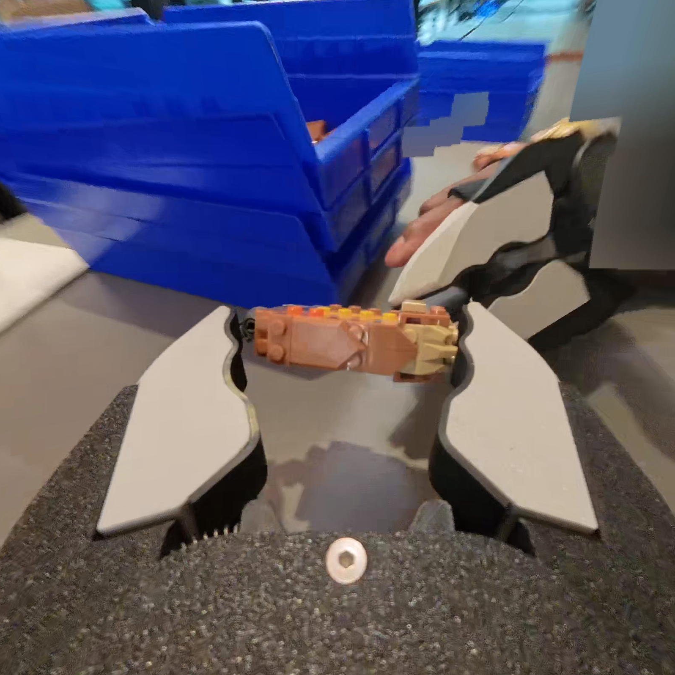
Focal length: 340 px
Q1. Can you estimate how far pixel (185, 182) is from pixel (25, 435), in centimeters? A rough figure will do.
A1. 19 cm

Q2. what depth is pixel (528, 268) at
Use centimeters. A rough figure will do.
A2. 16 cm

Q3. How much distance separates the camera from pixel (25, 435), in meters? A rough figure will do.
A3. 0.23 m

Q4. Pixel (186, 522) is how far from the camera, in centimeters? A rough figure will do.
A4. 6 cm

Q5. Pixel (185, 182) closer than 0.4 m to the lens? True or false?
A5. true

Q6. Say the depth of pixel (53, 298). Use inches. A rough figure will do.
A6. 13 in

